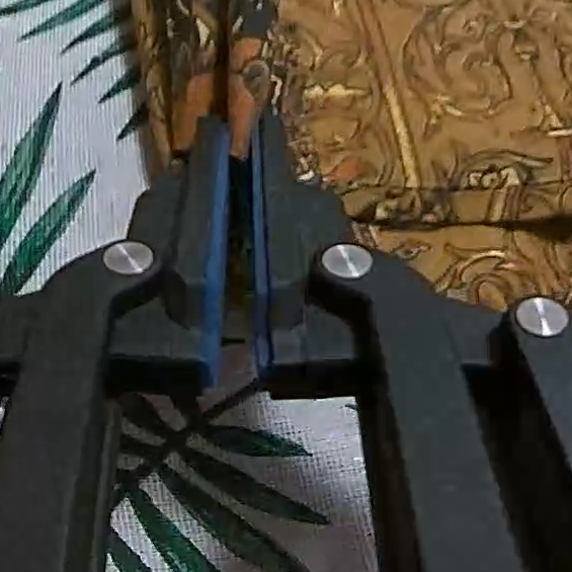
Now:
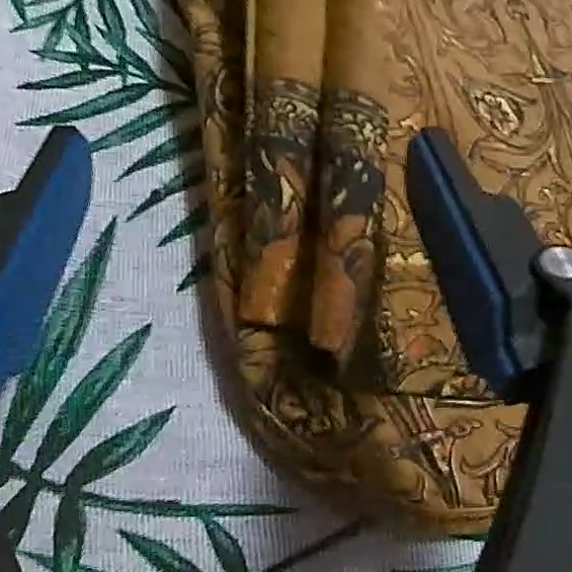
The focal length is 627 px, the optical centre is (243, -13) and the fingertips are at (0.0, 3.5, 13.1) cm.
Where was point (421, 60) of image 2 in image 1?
out of view
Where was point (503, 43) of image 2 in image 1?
out of view
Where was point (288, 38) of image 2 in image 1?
out of view
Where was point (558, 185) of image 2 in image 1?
[486, 17]
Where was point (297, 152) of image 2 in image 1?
out of view
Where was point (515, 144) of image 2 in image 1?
out of view
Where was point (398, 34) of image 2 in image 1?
out of view
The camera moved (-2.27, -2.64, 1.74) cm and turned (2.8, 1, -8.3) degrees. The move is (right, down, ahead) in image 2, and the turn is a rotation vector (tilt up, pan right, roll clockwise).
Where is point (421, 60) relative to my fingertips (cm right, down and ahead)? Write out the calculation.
Same point in image 1: out of view, so can't triangulate
Estimated depth: about 16.1 cm
Right of the camera = (x - centre x) * depth / focal length = (421 - 243) * 16.1 / 627 = 4.6 cm
Down from the camera = (y - centre y) * depth / focal length = (60 - (-13)) * 16.1 / 627 = 1.9 cm
Offset = (right, down, depth) - fingertips = (4.6, 1.9, 16.1) - (0.0, 3.5, 13.1) = (4.6, -1.6, 3.0) cm
Between the fingers? no
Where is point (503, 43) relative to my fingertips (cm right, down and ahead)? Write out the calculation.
Same point in image 1: out of view, so can't triangulate
Estimated depth: about 17.6 cm
Right of the camera: about 7.8 cm
Down from the camera: about 1.7 cm
Offset = (right, down, depth) - fingertips = (7.8, 1.7, 17.6) - (0.0, 3.5, 13.1) = (7.8, -1.8, 4.5) cm
Between the fingers? no
